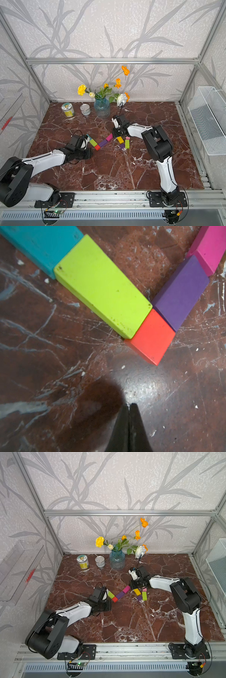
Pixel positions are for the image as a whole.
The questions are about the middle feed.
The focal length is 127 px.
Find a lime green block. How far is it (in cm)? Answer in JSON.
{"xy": [104, 286], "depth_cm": 8.0}
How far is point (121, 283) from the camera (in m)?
0.08
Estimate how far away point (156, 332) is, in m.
0.10
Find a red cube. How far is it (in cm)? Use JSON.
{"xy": [153, 337], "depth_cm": 9.5}
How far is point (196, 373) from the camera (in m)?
0.14
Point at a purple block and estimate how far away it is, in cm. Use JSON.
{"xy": [182, 292], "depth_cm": 10.5}
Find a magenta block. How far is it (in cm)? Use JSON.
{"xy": [211, 245], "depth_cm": 11.8}
